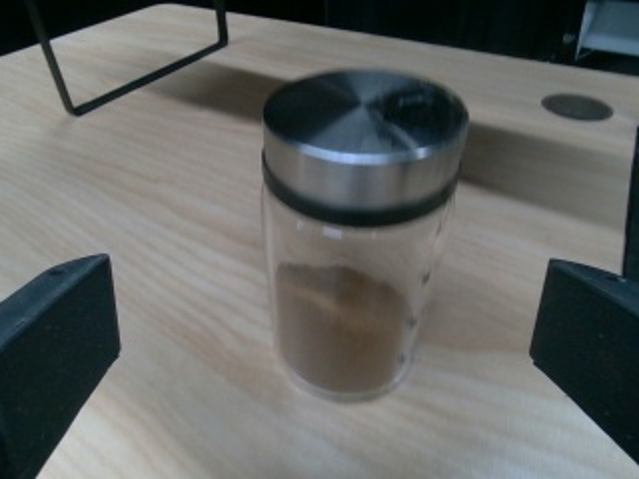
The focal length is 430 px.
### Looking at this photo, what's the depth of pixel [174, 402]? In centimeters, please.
12.7 centimeters

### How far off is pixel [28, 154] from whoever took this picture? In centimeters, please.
23.0 centimeters

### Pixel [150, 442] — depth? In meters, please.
0.119 meters

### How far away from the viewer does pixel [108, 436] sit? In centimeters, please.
11.9 centimeters

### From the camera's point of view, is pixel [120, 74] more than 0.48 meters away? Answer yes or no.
no

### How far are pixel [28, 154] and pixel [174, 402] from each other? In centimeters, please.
18.5 centimeters

